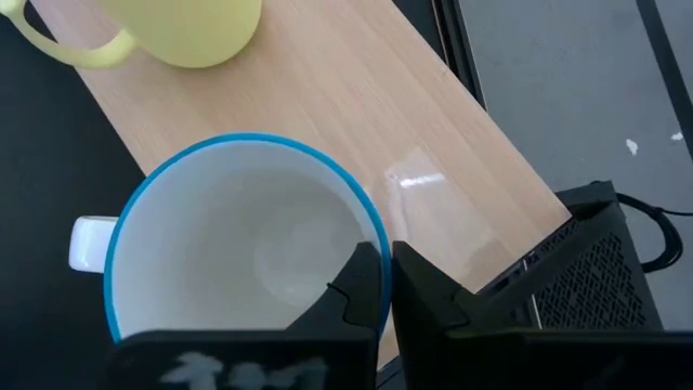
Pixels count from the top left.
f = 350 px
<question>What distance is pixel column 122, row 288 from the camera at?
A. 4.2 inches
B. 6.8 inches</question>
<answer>A. 4.2 inches</answer>
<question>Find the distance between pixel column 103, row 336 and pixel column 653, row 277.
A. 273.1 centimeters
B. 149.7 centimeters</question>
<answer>B. 149.7 centimeters</answer>
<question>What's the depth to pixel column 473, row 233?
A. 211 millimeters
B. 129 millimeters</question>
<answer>A. 211 millimeters</answer>
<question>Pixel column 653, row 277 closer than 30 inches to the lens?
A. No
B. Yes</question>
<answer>A. No</answer>
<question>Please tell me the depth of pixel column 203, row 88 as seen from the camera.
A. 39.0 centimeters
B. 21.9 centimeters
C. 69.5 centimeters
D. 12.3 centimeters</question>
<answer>B. 21.9 centimeters</answer>
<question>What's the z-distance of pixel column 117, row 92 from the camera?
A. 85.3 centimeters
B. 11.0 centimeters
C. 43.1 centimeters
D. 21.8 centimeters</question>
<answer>D. 21.8 centimeters</answer>
